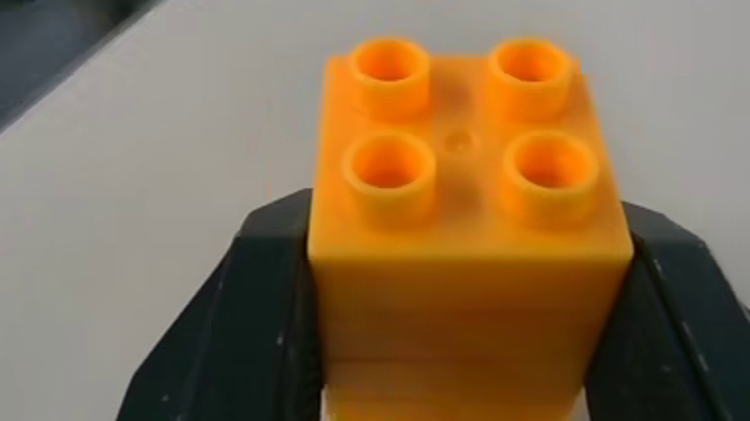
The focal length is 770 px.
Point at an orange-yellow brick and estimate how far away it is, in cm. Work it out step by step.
Position in the image: (469, 245)
Opposite edges: (311, 233), (626, 233)
Size in pixels = 626 - 311 = 315 px
True size: about 3.1 cm
Distance = focal length * true size / size in pixels = 770 * 3.1 / 315 = 7.6 cm
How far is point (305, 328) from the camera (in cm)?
7.4
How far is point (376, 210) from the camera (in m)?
0.074
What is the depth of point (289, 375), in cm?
6.6
